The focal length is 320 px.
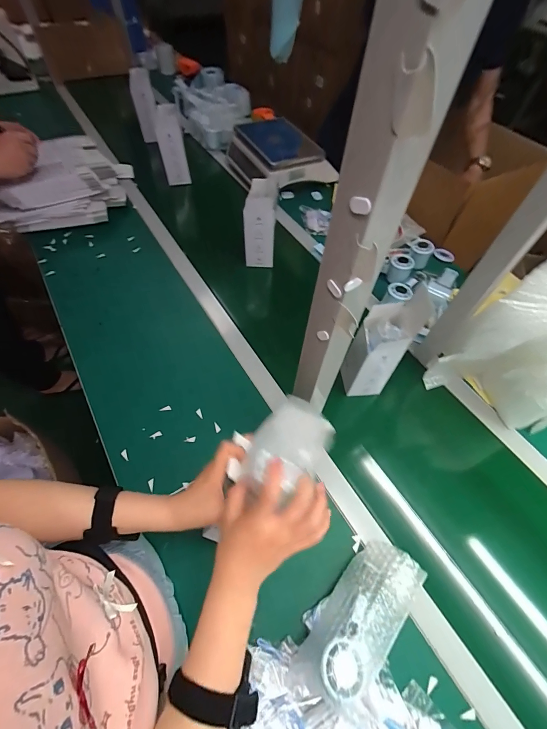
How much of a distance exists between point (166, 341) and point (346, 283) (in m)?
0.75

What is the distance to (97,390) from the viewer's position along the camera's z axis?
3.135ft

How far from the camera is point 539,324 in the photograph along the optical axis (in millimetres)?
468

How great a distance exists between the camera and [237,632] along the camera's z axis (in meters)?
0.30

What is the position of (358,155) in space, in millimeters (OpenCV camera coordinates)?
(54, -132, 204)

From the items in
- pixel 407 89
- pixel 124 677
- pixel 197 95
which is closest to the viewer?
pixel 407 89

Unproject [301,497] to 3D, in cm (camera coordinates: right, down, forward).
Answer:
(2.8, 13.4, 32.3)

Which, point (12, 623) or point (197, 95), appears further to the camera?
point (197, 95)

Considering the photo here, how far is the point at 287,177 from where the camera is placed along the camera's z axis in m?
0.97

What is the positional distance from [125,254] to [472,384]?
90.5 cm

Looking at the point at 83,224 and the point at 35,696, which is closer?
the point at 35,696

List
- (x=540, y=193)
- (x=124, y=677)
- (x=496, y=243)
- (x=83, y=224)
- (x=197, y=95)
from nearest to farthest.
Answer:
1. (x=124, y=677)
2. (x=540, y=193)
3. (x=496, y=243)
4. (x=83, y=224)
5. (x=197, y=95)

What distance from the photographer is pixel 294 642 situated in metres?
0.44

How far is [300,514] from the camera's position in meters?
0.32

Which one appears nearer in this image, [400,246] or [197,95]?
[400,246]

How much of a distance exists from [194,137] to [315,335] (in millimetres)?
1255

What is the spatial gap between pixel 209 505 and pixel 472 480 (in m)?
0.72

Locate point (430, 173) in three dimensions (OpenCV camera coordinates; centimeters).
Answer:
(39.1, -47.5, 80.2)

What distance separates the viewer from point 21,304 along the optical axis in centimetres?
138.6

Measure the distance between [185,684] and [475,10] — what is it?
492 millimetres

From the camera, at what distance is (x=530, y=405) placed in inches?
21.19

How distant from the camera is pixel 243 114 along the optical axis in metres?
1.21

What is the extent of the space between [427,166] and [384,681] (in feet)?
3.27
